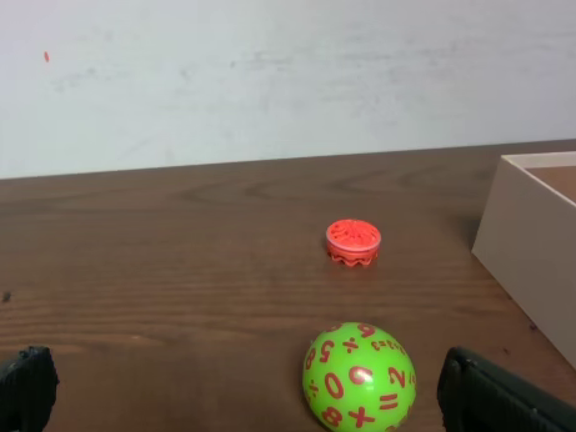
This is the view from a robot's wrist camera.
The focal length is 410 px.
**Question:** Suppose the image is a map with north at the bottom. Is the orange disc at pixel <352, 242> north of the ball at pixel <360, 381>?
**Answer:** no

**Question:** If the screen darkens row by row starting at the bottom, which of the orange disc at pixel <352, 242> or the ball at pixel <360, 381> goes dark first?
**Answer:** the ball

